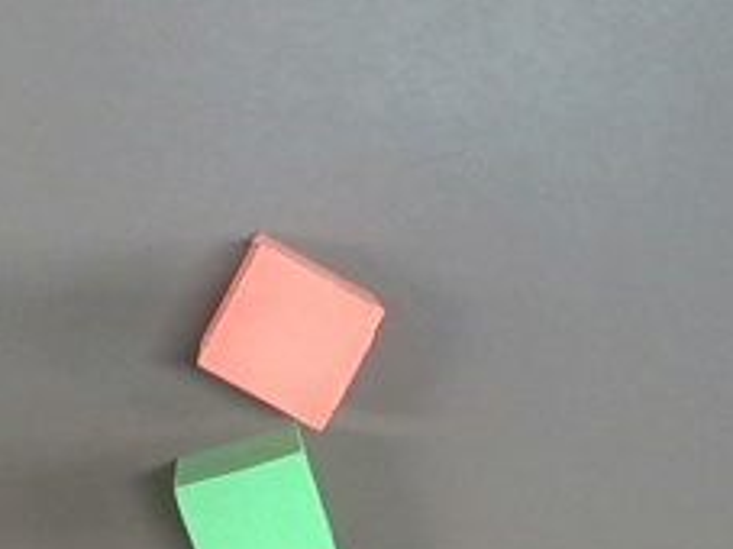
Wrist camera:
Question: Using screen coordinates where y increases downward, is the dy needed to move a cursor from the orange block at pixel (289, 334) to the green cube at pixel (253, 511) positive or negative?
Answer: Positive

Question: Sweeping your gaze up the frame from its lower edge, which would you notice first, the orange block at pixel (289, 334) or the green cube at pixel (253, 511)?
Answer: The green cube

